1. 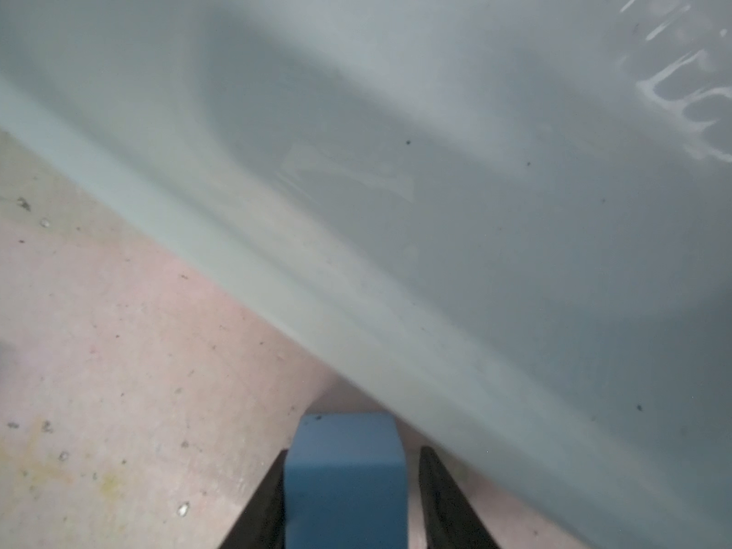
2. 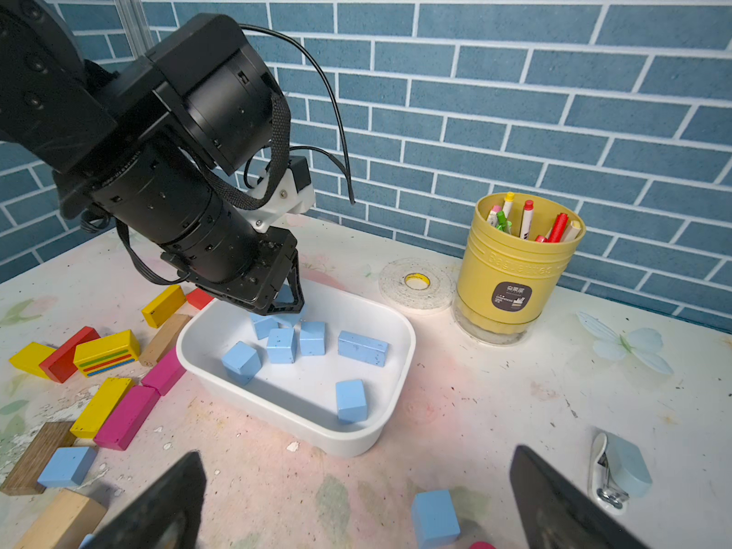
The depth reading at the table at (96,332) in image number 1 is 98mm.
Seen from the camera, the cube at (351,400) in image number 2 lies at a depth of 321mm.
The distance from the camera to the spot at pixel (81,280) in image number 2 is 494mm.
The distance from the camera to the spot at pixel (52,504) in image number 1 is 96mm.
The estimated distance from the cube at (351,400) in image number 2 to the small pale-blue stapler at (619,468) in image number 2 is 243mm.
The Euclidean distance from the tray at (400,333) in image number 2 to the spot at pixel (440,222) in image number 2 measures 287mm.
